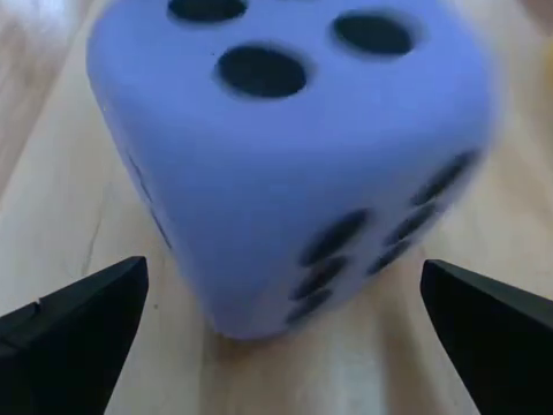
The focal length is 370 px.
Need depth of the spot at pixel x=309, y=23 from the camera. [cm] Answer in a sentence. Relative to the camera, the spot at pixel x=309, y=23 sits at a depth of 7.7cm.
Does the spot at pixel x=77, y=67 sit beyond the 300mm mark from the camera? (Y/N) N
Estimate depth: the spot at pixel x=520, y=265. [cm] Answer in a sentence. The distance from the camera to the spot at pixel x=520, y=265 is 14.0cm.
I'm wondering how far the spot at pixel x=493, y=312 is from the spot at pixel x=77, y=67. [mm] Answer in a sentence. The vector from the spot at pixel x=77, y=67 to the spot at pixel x=493, y=312 has a length of 221mm.
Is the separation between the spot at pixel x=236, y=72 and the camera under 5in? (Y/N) Y
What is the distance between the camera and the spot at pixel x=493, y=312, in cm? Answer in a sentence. The range from the camera to the spot at pixel x=493, y=312 is 8.2cm.
